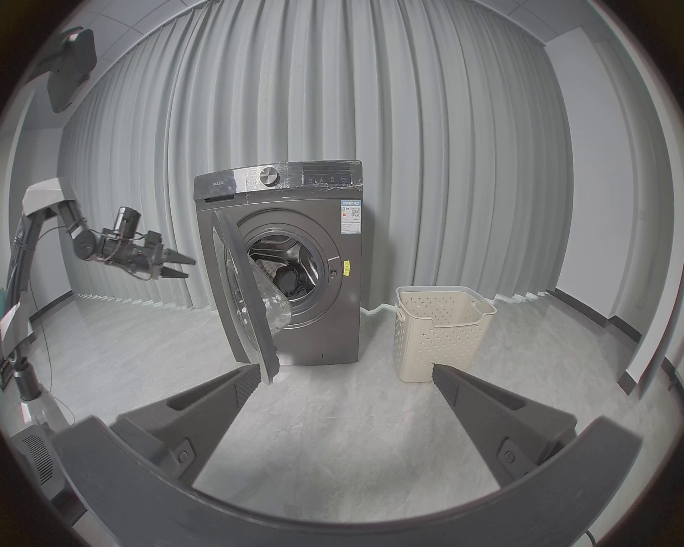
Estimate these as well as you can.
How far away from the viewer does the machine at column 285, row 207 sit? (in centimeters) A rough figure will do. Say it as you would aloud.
Fifty-seven centimetres
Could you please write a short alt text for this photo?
A wide-angle gripper view of an open front-loading washing machine beside a laundry basket, with a robot arm at the left.
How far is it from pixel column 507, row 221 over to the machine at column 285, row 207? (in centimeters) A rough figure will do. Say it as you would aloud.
One hundred forty-nine centimetres
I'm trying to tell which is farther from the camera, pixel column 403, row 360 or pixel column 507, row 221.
Pixel column 507, row 221
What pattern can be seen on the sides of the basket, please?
Rows of small holes
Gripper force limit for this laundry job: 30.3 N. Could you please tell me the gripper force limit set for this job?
The gripper force limit is 30.3 N.
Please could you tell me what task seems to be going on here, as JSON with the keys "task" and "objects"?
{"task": "loading or unloading laundry", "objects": ["washing machine", "laundry basket"]}
